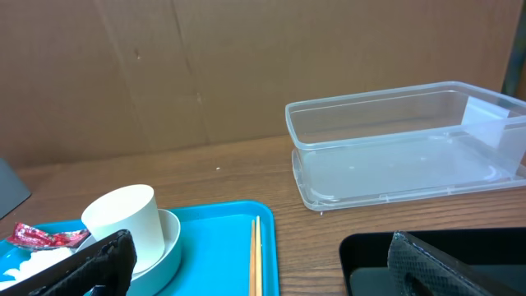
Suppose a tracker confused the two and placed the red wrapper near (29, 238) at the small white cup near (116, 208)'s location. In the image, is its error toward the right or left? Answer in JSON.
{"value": "right"}

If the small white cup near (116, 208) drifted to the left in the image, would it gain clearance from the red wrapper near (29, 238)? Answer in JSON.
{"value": "no"}

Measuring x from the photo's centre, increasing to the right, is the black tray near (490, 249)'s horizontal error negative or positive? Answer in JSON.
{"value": "positive"}

